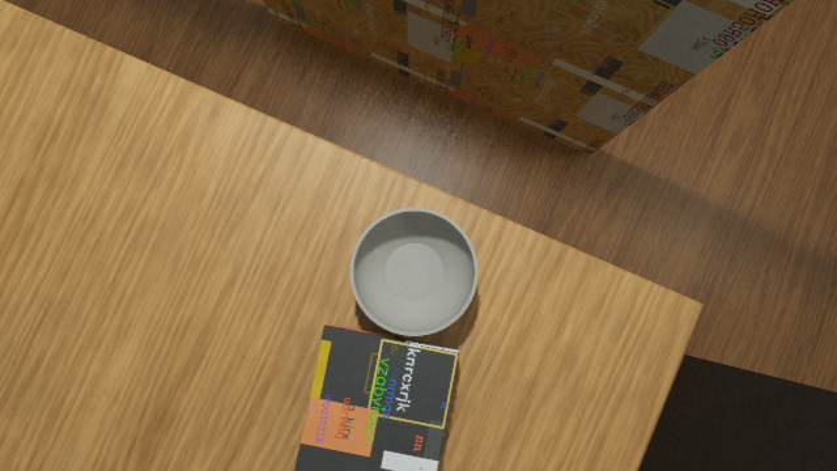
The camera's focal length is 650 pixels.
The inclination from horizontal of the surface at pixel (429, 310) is 38 deg.
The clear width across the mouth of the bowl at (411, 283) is 3.5 inches.
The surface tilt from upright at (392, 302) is 57 deg.
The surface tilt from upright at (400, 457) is 90 deg.
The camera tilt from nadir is 5 deg.
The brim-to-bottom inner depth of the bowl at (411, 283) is 1.3 inches.
